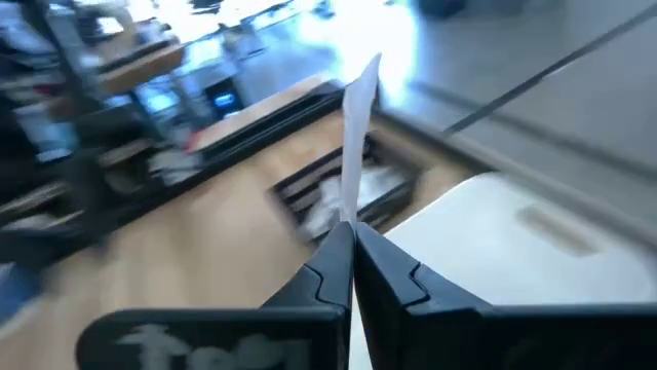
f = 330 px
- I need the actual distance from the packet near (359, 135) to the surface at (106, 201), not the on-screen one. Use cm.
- 22.0 cm
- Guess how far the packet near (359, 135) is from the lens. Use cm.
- 13.0 cm
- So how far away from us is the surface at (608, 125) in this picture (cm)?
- 156.2 cm
